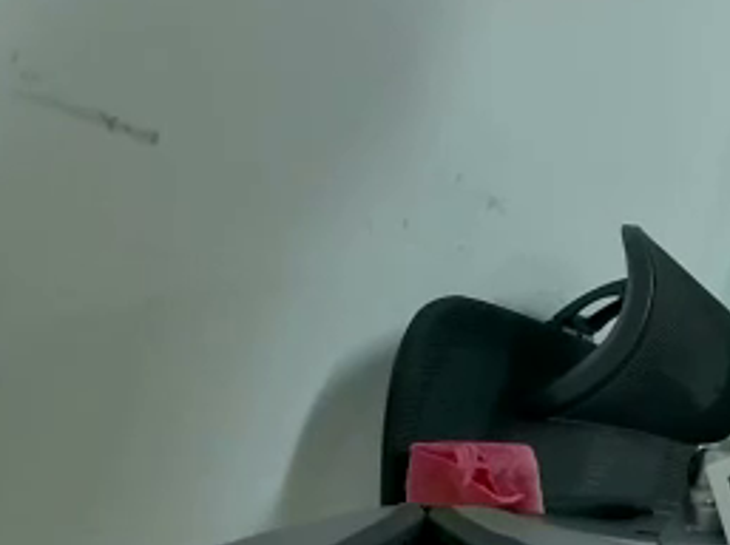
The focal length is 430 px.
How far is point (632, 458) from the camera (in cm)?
43.4
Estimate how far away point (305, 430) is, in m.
0.305
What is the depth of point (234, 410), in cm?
26.7
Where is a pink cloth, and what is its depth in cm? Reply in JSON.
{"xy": [475, 478], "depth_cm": 20.9}
